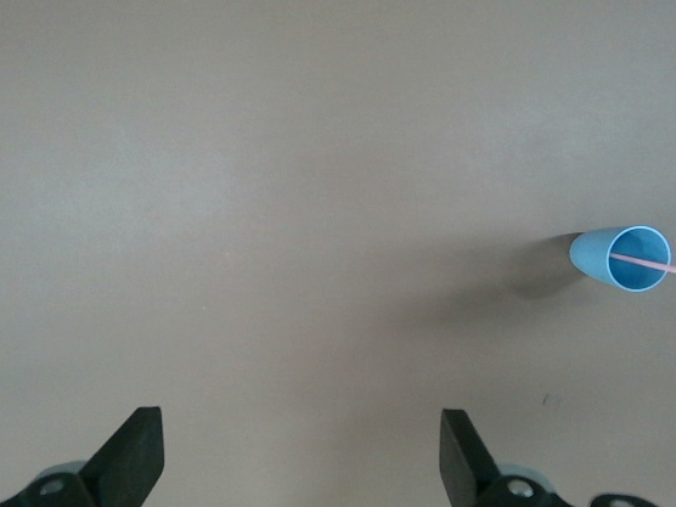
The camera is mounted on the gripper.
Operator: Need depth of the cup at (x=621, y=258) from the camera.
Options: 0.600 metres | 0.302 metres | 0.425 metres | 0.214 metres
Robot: 0.600 metres
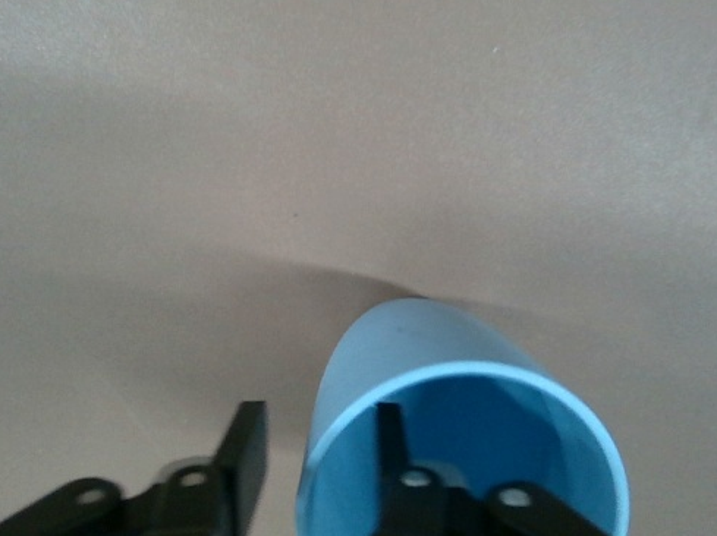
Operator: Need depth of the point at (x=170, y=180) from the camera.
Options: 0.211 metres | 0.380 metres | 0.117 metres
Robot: 0.211 metres
